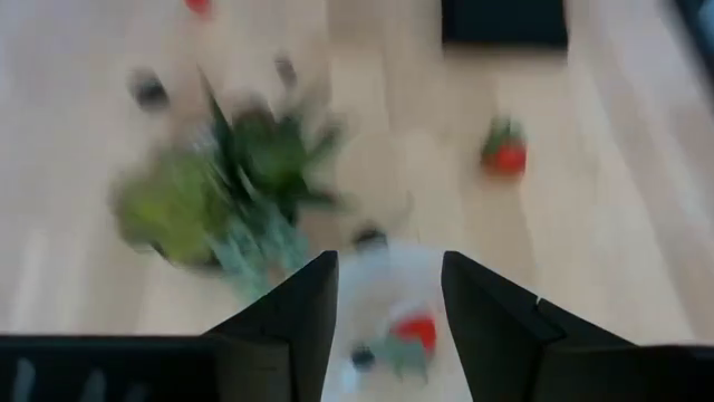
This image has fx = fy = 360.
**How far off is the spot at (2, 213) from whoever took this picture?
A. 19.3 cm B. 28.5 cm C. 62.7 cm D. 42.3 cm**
B. 28.5 cm

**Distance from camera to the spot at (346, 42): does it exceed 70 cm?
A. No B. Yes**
A. No

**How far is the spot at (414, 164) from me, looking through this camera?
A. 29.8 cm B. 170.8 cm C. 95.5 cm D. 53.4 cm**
A. 29.8 cm

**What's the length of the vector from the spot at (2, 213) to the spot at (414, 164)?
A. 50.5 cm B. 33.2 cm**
B. 33.2 cm

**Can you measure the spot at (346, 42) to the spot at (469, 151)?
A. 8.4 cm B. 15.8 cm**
B. 15.8 cm

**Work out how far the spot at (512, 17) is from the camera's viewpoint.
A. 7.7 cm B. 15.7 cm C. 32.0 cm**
C. 32.0 cm

